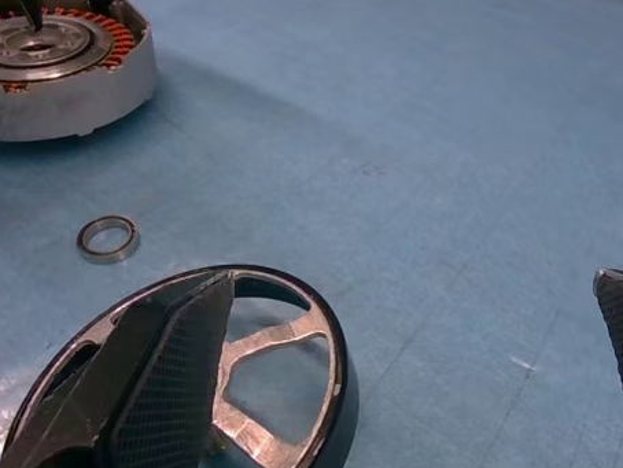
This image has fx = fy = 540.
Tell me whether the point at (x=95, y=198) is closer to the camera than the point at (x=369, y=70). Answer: yes
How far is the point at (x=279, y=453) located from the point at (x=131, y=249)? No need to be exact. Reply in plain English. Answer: About 13 cm apart.
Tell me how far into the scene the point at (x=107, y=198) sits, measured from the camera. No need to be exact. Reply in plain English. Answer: Estimated at 25 cm.
